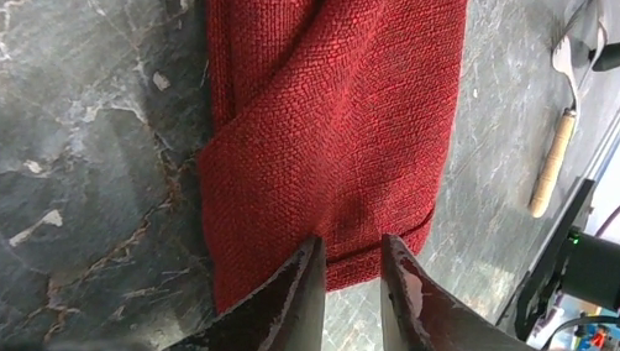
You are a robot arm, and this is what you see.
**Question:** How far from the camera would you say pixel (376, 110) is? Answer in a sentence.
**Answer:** I'd estimate 152 mm.

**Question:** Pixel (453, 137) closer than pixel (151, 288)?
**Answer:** nope

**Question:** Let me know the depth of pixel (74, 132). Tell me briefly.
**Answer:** Looks like 95 mm.

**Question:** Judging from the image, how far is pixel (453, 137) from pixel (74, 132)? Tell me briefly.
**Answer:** Somewhere around 168 mm.

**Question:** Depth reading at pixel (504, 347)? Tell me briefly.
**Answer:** 71 mm, roughly.

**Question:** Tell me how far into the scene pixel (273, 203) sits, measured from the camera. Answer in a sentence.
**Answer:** Pixel (273, 203) sits about 123 mm away.

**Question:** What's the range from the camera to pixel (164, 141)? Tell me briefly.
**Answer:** Maybe 111 mm.

